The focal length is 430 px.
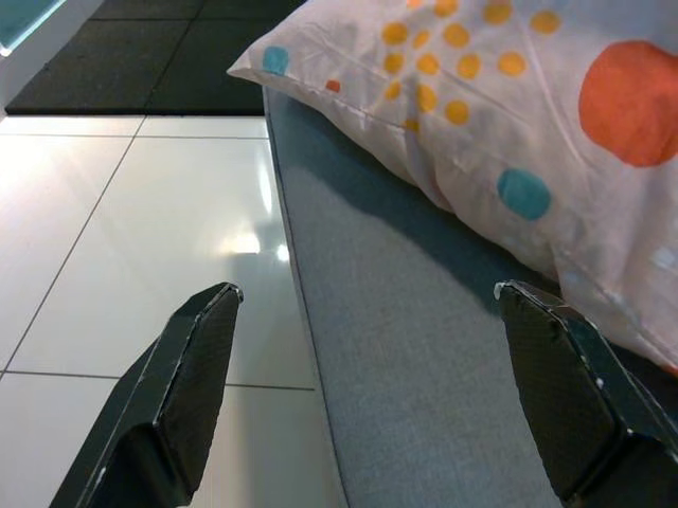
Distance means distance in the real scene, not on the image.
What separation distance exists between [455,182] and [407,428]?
0.488 feet

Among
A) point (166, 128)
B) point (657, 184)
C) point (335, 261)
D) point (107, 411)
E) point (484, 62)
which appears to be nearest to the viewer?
point (107, 411)

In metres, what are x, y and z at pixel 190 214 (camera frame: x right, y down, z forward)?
(-0.292, -0.075, 0.854)

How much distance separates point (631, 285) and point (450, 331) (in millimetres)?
101

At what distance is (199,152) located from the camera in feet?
3.166

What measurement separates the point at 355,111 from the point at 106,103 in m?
1.016

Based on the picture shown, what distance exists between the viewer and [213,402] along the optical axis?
9.0cm

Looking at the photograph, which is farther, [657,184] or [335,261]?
[335,261]

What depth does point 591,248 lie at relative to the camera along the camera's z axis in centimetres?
21.7

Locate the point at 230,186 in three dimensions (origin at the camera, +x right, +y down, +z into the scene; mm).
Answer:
(-224, -136, 898)

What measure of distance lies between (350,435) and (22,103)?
4.150 ft

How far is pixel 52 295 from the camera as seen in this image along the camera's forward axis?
29.69 inches

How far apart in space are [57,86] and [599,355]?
1398mm

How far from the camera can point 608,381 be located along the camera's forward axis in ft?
0.235

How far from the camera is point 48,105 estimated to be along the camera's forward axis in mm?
1088

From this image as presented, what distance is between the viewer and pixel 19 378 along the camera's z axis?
670 millimetres

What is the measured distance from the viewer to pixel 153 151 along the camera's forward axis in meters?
0.973

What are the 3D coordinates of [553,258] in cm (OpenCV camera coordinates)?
(11.8, 0.3, 23.8)

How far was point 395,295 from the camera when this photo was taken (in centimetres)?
28.8

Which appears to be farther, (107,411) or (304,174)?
(304,174)

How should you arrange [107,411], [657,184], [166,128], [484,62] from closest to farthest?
[107,411] → [657,184] → [484,62] → [166,128]

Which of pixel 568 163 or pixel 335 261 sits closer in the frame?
pixel 568 163

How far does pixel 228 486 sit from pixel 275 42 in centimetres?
52.6
